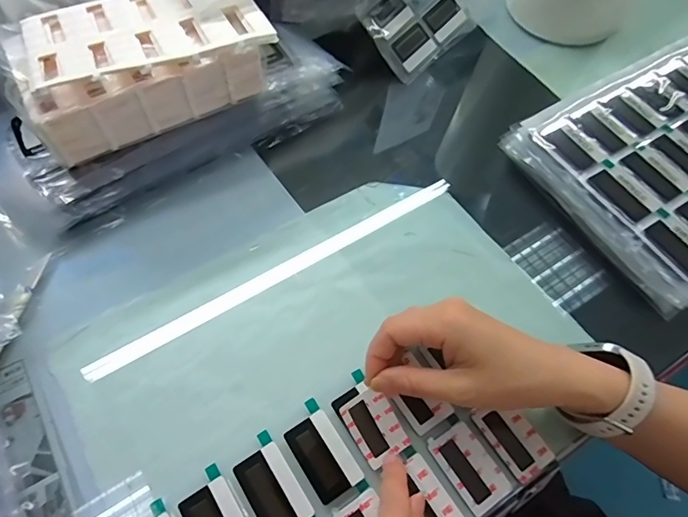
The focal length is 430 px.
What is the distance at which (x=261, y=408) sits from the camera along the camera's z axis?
304 millimetres

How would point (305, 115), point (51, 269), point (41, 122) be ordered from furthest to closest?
point (305, 115) > point (51, 269) > point (41, 122)

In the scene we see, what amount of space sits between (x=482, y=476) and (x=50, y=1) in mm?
513

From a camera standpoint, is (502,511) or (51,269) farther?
(51,269)

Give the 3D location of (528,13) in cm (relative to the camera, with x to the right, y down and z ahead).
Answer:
(21.5, -28.9, 55.8)

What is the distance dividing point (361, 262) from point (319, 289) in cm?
4.5

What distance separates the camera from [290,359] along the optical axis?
0.327 meters

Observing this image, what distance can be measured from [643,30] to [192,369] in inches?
24.31

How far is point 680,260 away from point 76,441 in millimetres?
488

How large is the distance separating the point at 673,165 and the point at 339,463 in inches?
15.63

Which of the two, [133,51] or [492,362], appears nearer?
[492,362]

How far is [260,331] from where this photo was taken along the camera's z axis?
13.21 inches

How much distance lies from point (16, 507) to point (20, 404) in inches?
2.78

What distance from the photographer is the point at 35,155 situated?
1.075ft

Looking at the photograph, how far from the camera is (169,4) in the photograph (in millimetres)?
354

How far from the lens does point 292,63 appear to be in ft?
1.335

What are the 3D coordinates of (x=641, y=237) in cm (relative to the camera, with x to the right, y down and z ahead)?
(24.5, -1.5, 38.6)

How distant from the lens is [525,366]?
26.5 centimetres

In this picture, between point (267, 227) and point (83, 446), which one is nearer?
point (83, 446)

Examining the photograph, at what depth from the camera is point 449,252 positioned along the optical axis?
39.3 centimetres

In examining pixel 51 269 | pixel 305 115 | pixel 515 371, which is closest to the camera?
pixel 515 371

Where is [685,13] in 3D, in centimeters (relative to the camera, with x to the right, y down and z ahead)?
(40.2, -28.8, 57.6)

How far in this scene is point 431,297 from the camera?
0.373 m
